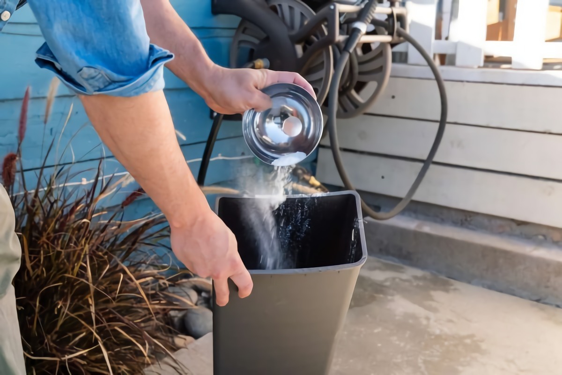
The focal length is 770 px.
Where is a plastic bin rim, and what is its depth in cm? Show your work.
Location: (312, 268)
Endpoints: (214, 212), (365, 244)
Apparent size = √((365 − 214)² + (244 − 212)²) = 154 px
Actual size ≈ 21.4 cm
Distance from the camera = focal length × actual size ÷ apparent size = 770 × 21.4 ÷ 154 = 107.0 cm
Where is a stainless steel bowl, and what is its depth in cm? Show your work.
Location: (284, 126)
Endpoints: (259, 158), (309, 93)
Apparent size = √((309 − 259)² + (158 − 93)²) = 82 px
Actual size ≈ 12.9 cm
Distance from the camera = focal length × actual size ÷ apparent size = 770 × 12.9 ÷ 82 = 121.1 cm
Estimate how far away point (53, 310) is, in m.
1.29
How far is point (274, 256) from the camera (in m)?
1.32
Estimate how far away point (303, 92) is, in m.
1.17
